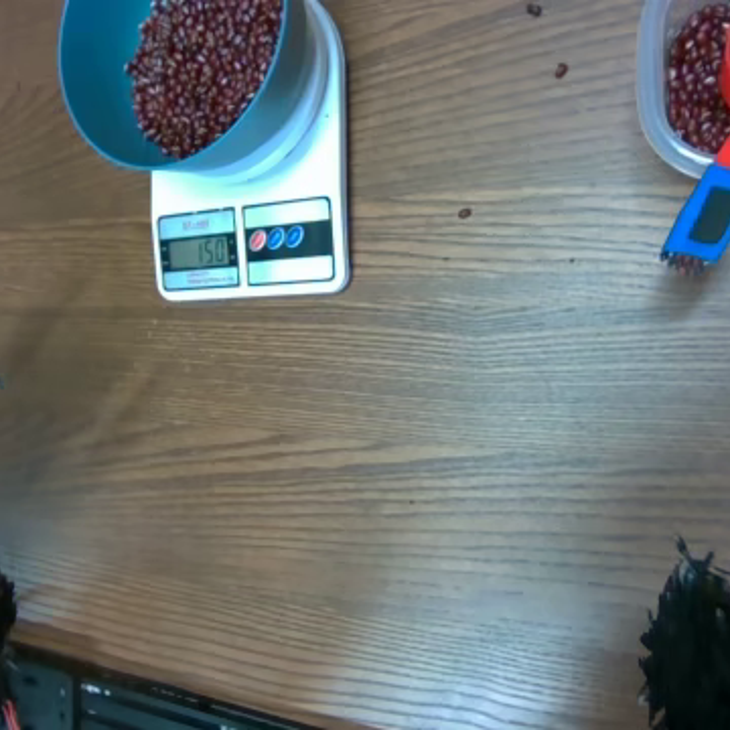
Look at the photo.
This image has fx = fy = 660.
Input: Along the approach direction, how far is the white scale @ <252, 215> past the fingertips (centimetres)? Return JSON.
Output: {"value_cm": 38.3}
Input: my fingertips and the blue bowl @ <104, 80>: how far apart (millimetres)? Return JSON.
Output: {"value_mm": 438}
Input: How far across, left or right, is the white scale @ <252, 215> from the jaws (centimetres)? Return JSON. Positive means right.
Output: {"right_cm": -6.2}
